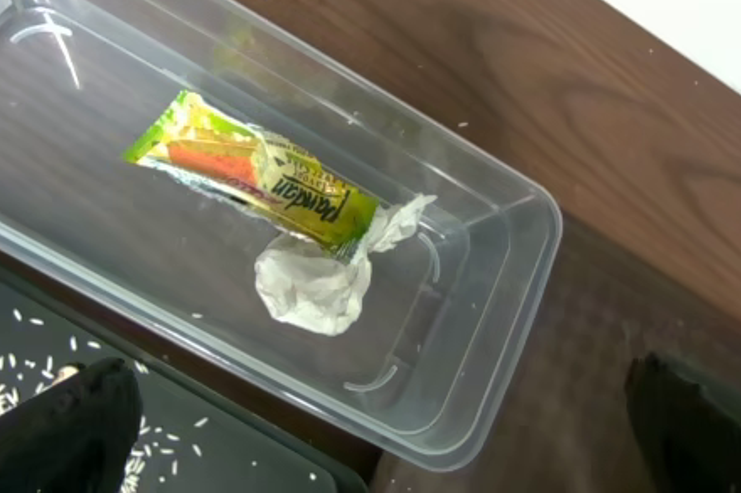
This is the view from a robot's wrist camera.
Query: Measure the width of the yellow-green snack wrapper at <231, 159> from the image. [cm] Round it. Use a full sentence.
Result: The real width of the yellow-green snack wrapper at <231, 159> is roughly 4 cm.
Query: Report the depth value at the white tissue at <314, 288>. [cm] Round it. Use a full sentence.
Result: The distance between the lens and the white tissue at <314, 288> is 29 cm.
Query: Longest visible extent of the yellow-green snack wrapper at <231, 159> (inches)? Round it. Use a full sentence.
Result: The overall length of the yellow-green snack wrapper at <231, 159> works out to 5 in.
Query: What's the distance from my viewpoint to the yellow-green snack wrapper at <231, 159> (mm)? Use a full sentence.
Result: The z-distance from the camera to the yellow-green snack wrapper at <231, 159> is 301 mm.
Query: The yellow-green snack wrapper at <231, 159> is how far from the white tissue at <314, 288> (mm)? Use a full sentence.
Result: Measured in 3D, the distance from the white tissue at <314, 288> to the yellow-green snack wrapper at <231, 159> is 85 mm.
